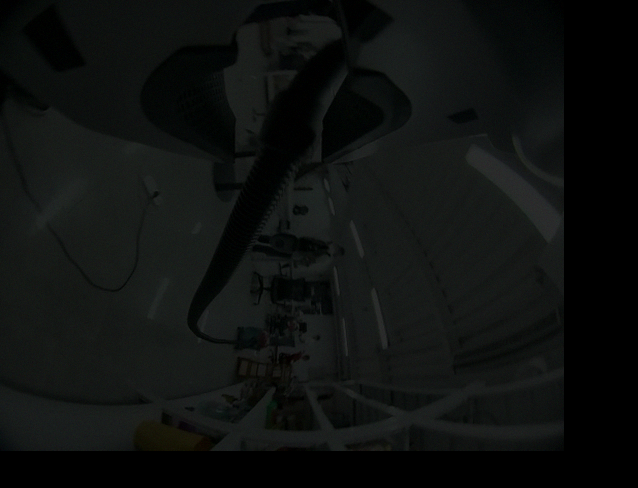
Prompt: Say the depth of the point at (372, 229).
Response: 3.99m.

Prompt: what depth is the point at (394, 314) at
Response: 2.57m.

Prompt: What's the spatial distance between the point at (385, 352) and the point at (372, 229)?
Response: 3.11m.

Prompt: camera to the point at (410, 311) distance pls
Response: 2.10m.

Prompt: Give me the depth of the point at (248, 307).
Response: 2.55m.

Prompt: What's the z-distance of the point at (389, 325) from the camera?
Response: 2.64m.

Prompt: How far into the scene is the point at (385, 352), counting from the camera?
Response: 2.47m.

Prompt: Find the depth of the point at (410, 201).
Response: 2.44m.

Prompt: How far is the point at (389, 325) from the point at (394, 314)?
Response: 0.31m.

